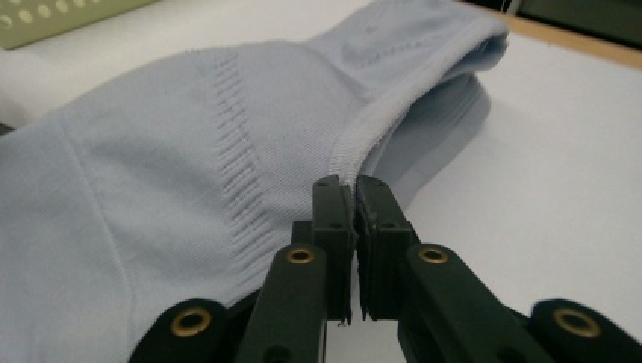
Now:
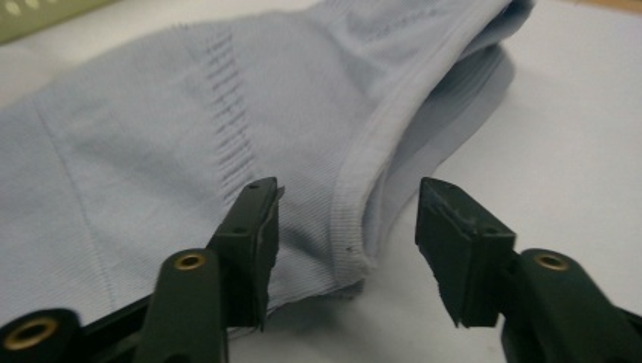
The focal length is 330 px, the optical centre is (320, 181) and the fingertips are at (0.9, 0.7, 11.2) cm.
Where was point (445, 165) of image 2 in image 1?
[425, 189]
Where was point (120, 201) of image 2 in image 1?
[132, 198]
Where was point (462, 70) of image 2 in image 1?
[444, 102]
